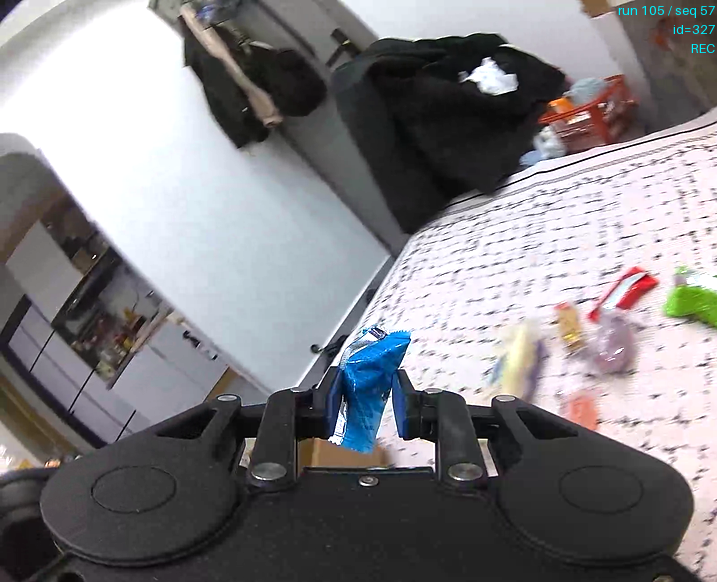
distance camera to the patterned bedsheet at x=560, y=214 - 0.37 m
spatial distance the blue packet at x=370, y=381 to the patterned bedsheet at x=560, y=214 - 0.37 m
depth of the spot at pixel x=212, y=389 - 2.30 m
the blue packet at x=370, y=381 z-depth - 0.13 m
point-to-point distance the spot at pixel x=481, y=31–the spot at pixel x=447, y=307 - 0.79 m
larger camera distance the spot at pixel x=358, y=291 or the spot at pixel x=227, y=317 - the spot at pixel x=358, y=291
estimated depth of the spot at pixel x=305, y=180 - 1.53 m
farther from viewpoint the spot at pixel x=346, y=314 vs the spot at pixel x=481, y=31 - the spot at pixel x=346, y=314
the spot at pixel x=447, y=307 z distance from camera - 0.42 m
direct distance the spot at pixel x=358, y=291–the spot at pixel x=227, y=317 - 0.66 m
